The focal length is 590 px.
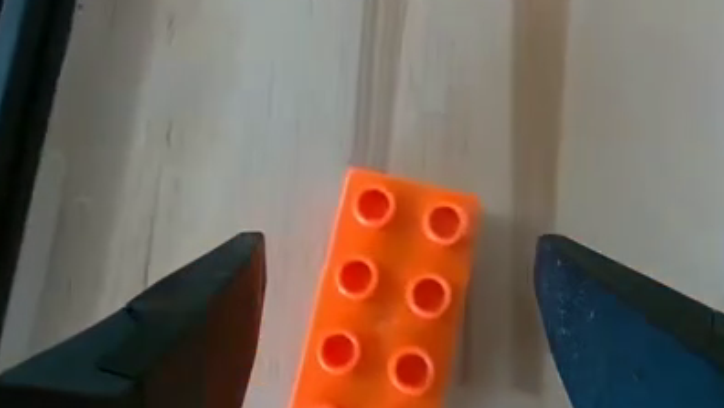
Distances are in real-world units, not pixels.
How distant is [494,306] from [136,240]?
94mm

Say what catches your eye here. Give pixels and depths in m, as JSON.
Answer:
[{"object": "orange eight-stud plastic brick", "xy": [381, 321], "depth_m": 0.127}]

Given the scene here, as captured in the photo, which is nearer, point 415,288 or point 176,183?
point 415,288

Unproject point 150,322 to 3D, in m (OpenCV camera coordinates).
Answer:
(-0.025, 0.014, 0.071)

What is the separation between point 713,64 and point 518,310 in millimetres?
81

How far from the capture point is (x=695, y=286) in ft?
0.48

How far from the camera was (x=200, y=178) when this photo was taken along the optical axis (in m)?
0.16

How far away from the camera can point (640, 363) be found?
0.253ft

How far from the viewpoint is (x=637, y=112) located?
15.1cm

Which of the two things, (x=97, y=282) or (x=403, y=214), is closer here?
(x=403, y=214)

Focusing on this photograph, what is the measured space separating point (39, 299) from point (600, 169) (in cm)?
15.0

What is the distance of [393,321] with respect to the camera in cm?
12.6

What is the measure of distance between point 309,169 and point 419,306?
0.164ft

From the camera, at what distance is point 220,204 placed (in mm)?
156

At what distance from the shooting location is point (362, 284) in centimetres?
12.7

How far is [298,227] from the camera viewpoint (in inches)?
6.07

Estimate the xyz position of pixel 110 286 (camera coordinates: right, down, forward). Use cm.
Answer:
(-6.6, 2.1, 15.6)

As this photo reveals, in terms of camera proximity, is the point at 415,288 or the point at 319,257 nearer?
the point at 415,288
